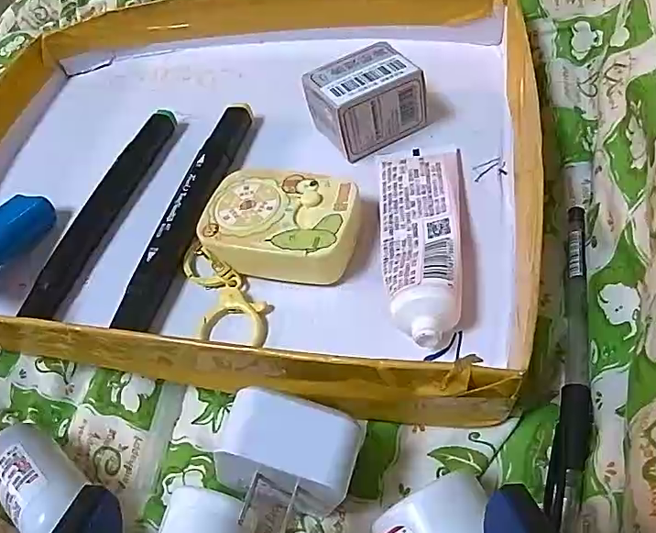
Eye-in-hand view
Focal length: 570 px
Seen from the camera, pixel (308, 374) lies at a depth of 6.7 inches.
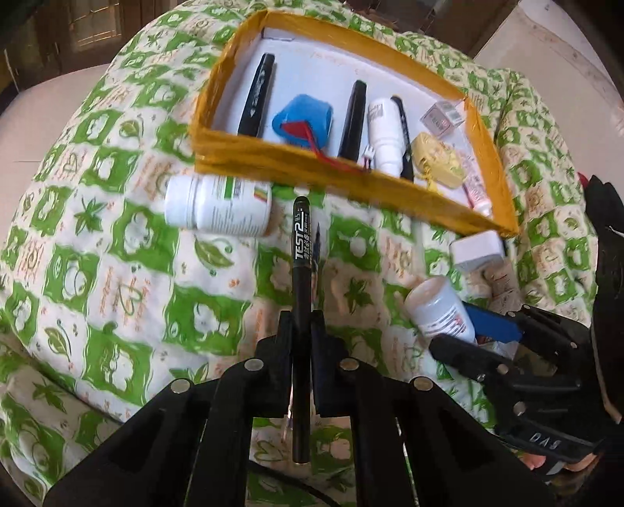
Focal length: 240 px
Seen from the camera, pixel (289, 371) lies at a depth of 3.0 inches.
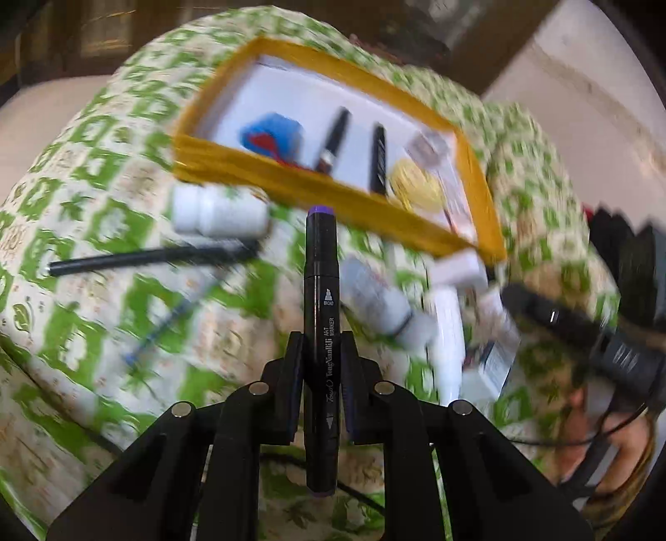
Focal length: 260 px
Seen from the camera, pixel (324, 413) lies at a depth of 3.8 inches.
